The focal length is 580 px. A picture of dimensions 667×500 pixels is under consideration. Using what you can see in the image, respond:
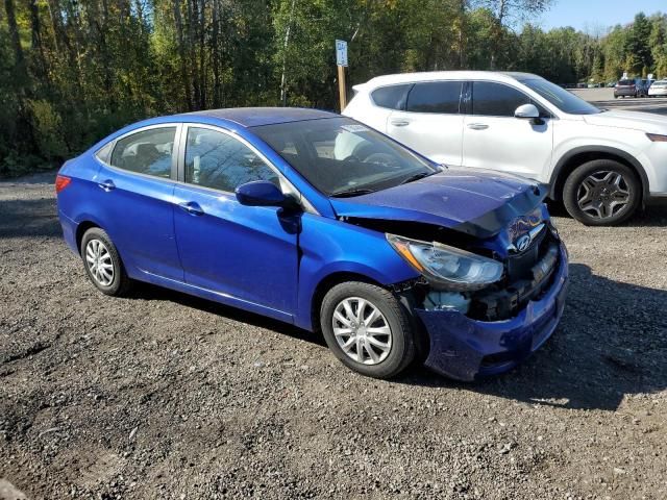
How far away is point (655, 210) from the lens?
764 centimetres

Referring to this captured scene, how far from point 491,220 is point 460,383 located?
1.02 m

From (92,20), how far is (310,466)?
20023 mm

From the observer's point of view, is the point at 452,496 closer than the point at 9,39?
Yes

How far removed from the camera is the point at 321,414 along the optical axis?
3328mm

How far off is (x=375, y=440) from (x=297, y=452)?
1.36 feet

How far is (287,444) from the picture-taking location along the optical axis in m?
3.07

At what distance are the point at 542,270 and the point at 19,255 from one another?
5.87m

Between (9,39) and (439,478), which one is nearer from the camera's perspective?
(439,478)

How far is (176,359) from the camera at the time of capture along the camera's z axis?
4.06m

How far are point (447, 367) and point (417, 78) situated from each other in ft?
18.7

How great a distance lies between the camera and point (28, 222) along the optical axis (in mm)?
8367

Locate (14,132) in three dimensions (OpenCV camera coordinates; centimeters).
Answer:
(-744, -273, 1354)

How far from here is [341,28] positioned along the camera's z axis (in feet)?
90.7

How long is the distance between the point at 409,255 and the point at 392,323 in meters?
0.41

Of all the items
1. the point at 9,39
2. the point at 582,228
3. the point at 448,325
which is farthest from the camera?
the point at 9,39

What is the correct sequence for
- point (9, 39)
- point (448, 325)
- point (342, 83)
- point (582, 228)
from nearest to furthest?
1. point (448, 325)
2. point (582, 228)
3. point (342, 83)
4. point (9, 39)

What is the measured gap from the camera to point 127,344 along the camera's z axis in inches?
171

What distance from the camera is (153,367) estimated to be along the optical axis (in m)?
3.97

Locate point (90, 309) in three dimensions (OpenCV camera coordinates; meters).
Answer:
(-2.10, 0.52, 5.01)

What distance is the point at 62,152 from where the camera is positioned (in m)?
13.8

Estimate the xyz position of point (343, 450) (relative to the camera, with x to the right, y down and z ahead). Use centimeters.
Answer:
(5, 103, 299)

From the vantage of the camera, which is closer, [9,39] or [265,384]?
[265,384]
